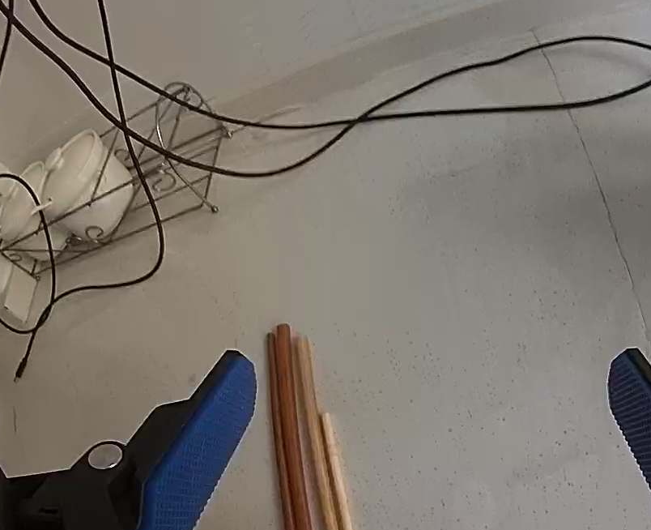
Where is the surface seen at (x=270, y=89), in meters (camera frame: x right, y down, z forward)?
(-0.054, -0.156, 0.431)

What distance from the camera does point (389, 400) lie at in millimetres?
271

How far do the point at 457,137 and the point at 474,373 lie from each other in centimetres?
17.1

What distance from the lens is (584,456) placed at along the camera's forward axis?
204 mm

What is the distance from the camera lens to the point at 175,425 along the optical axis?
9.1cm

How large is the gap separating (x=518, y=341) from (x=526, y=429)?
0.158 feet

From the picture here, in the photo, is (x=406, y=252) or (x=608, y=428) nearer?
(x=608, y=428)

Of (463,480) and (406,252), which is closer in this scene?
(463,480)

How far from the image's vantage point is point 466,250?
0.29m

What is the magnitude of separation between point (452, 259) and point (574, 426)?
0.12 meters

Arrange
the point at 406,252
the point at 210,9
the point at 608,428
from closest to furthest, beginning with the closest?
the point at 608,428 → the point at 406,252 → the point at 210,9

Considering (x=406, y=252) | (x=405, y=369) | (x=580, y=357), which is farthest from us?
(x=406, y=252)

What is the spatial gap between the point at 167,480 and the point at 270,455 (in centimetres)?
22.8

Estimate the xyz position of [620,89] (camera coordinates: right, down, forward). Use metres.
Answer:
(0.199, -0.121, 0.283)

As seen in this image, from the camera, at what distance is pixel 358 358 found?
294mm

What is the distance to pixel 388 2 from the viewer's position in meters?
0.36

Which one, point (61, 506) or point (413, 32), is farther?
point (413, 32)

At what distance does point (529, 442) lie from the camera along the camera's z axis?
0.725 ft

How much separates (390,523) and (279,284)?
0.588ft

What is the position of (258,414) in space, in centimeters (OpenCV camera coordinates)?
(-4.6, 9.6, 31.1)

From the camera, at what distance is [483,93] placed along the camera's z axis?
1.124 ft

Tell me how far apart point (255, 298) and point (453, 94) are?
0.21 meters

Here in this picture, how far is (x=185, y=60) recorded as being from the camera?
1.355 feet
